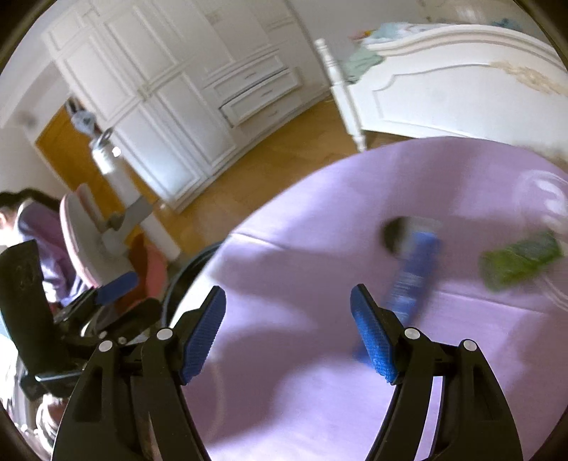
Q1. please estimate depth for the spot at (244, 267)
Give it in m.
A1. 0.23 meters

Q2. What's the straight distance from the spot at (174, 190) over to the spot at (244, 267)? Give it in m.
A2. 1.85 meters

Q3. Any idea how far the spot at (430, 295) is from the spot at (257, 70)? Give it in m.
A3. 2.27 meters

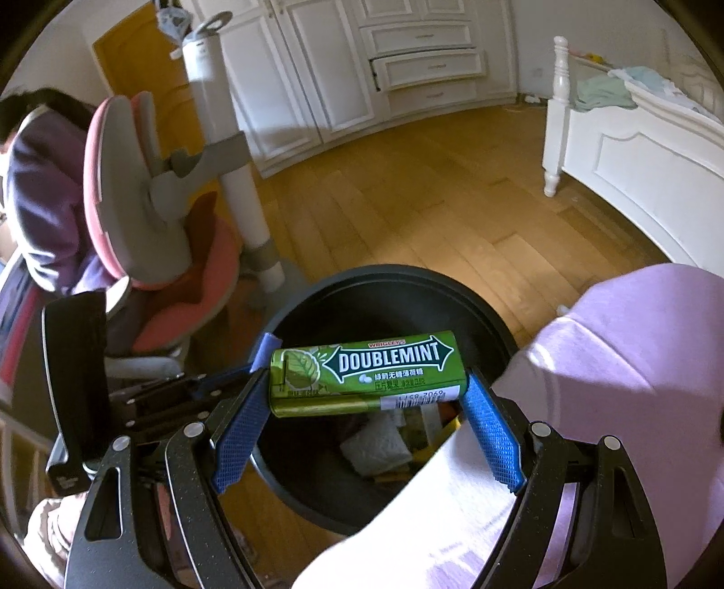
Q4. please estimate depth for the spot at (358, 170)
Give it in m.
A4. 1.38 meters

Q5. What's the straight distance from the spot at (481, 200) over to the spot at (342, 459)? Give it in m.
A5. 1.05 meters

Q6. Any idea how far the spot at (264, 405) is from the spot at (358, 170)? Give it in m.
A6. 1.48 meters

